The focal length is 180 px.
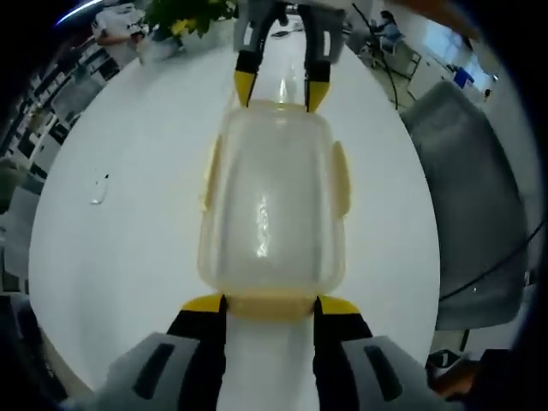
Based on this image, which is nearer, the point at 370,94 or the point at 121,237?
the point at 121,237

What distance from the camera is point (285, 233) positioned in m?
0.169

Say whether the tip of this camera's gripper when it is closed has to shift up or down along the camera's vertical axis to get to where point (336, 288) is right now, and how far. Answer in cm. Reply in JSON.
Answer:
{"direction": "down", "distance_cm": 3.3}

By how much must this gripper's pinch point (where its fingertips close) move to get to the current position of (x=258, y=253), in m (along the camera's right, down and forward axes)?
(-0.010, -0.013, 0.037)

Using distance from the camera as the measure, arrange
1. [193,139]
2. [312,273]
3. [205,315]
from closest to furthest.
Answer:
[205,315], [312,273], [193,139]

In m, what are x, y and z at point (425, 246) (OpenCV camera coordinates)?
(0.230, 0.051, 0.194)

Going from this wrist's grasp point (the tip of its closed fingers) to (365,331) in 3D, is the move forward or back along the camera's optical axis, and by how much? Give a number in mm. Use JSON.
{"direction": "back", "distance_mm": 62}

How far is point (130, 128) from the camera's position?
0.913ft

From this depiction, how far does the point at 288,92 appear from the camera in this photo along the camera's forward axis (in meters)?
0.293

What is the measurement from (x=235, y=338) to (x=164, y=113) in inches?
15.96

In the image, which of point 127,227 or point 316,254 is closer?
point 316,254

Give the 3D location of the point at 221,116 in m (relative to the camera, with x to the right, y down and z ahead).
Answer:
(-0.085, -0.162, 0.269)

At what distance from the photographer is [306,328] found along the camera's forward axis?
0.167 m

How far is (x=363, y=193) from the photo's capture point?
22.2cm

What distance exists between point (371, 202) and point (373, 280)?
102 millimetres

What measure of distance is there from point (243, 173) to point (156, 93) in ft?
1.303

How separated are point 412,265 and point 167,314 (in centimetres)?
32.7

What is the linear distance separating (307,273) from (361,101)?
1.168 feet

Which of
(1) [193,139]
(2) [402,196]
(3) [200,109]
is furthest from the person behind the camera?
(3) [200,109]

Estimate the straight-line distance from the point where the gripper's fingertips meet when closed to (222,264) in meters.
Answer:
0.060

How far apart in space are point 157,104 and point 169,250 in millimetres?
343

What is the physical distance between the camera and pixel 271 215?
0.571ft

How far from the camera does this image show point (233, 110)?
0.273m

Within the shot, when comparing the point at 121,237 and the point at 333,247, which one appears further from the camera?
the point at 121,237

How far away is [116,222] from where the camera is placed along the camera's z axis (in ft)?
0.679

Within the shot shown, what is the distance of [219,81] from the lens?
315mm

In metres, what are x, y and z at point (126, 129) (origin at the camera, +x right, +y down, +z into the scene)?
(-0.329, -0.187, 0.279)
